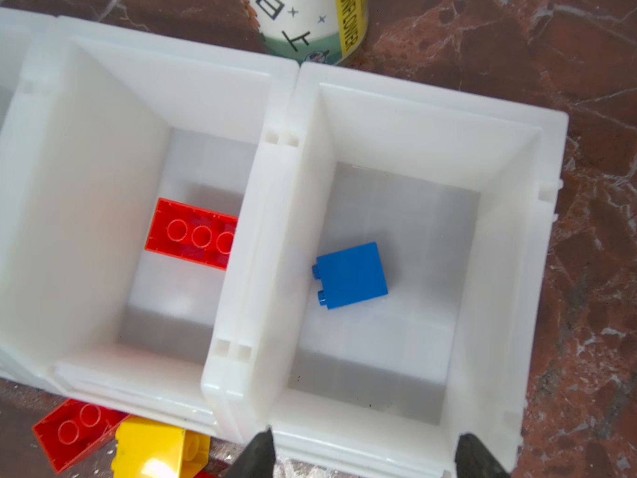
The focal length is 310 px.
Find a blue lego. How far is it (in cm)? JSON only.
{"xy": [349, 272], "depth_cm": 19.4}
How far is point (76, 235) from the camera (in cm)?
17.0
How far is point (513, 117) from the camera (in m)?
0.136
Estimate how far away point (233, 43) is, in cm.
23.3
